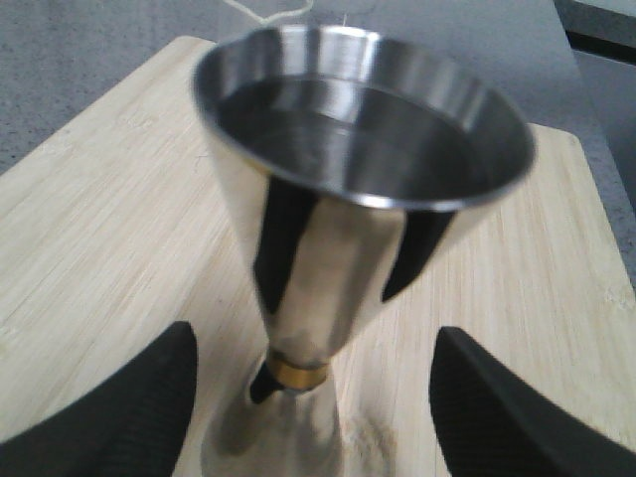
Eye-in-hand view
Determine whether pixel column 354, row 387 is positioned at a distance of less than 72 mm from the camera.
nope
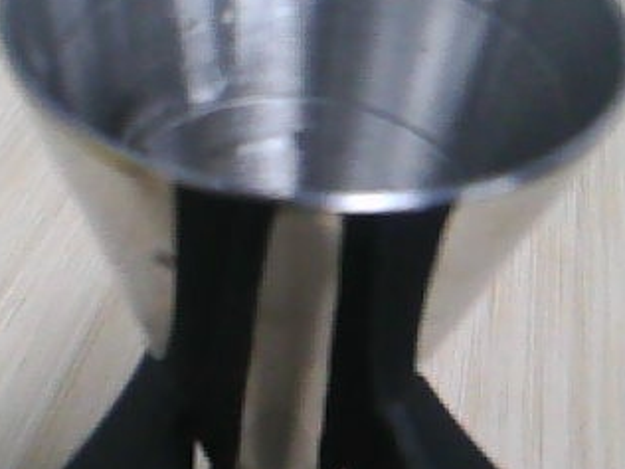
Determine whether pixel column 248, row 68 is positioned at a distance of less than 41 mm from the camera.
nope
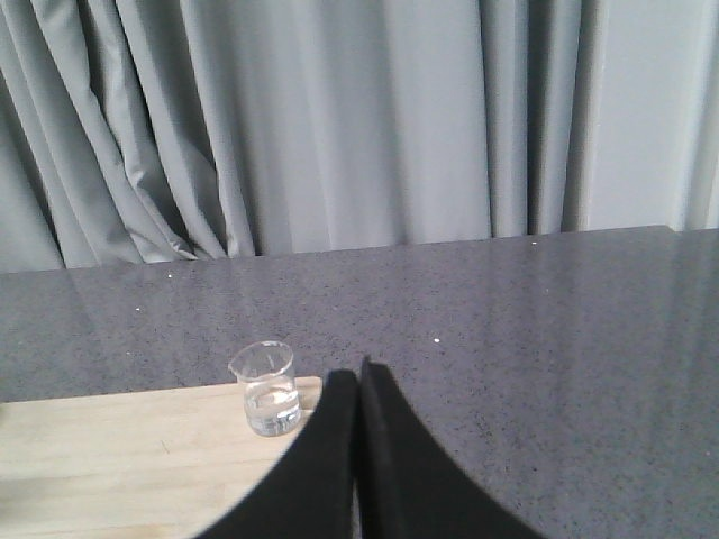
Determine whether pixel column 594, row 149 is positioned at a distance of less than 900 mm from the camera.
yep
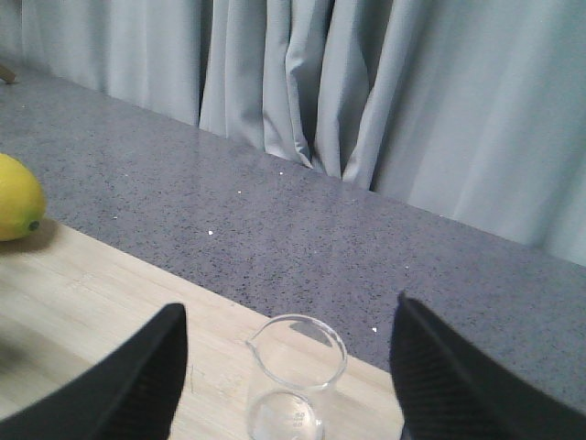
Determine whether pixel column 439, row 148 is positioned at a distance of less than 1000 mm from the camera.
yep
